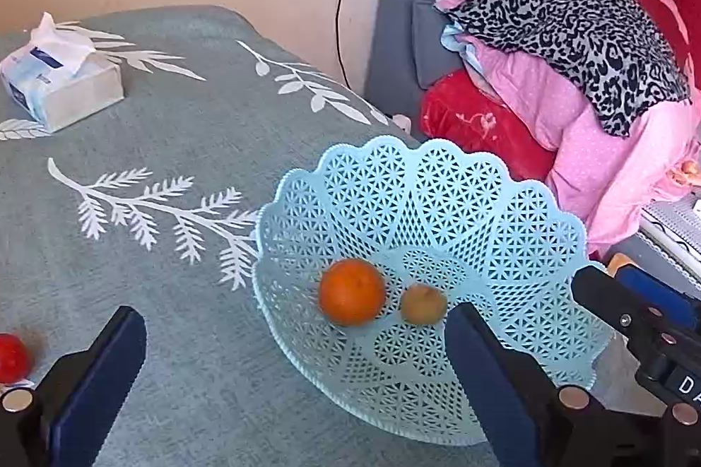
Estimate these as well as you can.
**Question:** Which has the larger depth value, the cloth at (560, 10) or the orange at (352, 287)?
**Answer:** The cloth

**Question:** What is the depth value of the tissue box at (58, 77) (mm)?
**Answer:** 352 mm

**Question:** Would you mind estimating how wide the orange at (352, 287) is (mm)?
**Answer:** 38 mm

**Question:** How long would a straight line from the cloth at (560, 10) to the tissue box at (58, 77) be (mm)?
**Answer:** 1444 mm

